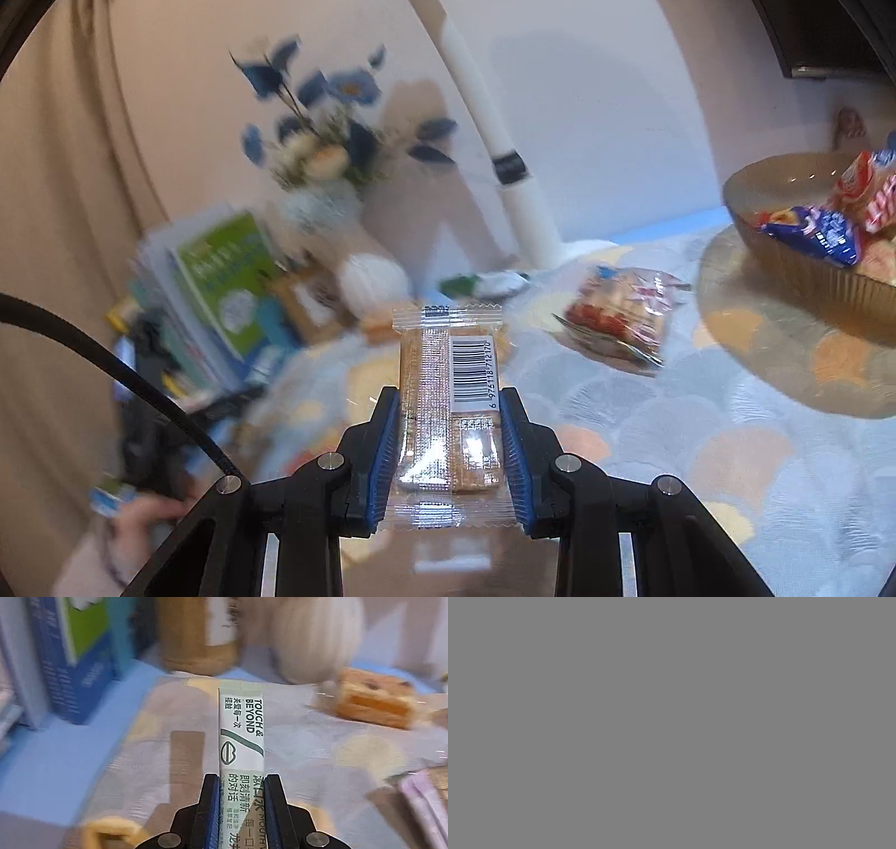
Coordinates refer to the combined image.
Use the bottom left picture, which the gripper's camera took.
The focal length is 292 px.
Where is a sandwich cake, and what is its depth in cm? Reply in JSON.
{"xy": [371, 698], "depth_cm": 21.9}
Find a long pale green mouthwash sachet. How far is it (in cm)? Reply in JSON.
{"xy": [240, 733], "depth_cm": 13.4}
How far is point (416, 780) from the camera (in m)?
0.151
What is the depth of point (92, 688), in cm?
24.4
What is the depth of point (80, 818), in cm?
15.0
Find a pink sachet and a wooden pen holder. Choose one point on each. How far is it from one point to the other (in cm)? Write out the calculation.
Pink sachet: pixel (430, 814), depth ≈ 13.5 cm
Wooden pen holder: pixel (198, 615), depth ≈ 26.1 cm
Offset across the image ≈ 21.0 cm
Depth offset = 26.1 − 13.5 = 12.6 cm
Total distance = √(offset across the image² + depth offset²) = √(21.0² + 12.6²) = 24.5 cm
